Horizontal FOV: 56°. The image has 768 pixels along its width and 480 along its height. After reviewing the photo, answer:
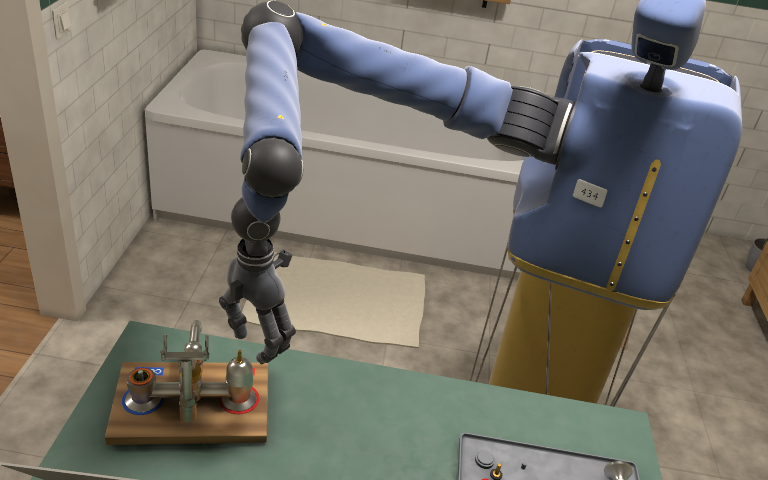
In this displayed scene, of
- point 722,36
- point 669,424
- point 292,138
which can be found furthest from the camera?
point 722,36

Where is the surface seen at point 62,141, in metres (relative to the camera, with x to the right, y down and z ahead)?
(-1.054, -0.323, 2.394)

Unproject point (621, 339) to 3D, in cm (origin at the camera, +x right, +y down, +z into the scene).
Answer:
(64.6, 27.1, 198.5)

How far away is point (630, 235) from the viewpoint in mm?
1529

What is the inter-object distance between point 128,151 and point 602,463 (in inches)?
88.49

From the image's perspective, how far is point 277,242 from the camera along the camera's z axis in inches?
128.66

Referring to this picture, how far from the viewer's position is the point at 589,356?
6.630ft

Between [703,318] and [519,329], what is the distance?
151.8 centimetres

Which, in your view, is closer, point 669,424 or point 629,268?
point 629,268

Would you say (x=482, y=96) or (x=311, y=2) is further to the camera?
(x=311, y=2)

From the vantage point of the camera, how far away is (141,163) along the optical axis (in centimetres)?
310.3

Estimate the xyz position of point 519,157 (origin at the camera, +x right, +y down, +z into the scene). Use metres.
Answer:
(0.626, -0.381, 3.375)

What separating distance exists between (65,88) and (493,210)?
5.491 feet

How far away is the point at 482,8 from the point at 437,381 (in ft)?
7.23

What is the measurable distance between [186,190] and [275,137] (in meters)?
2.18

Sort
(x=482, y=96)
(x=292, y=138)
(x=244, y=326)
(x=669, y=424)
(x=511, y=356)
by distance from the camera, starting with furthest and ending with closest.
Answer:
1. (x=669, y=424)
2. (x=511, y=356)
3. (x=482, y=96)
4. (x=244, y=326)
5. (x=292, y=138)

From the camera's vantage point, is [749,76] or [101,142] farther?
[749,76]

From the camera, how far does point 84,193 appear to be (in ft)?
8.59

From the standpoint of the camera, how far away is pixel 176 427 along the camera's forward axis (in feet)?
4.44

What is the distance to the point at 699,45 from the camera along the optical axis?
3.25m

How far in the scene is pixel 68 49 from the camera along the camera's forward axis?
2.33 m

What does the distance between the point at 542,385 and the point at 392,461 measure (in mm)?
876

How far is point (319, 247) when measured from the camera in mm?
3276
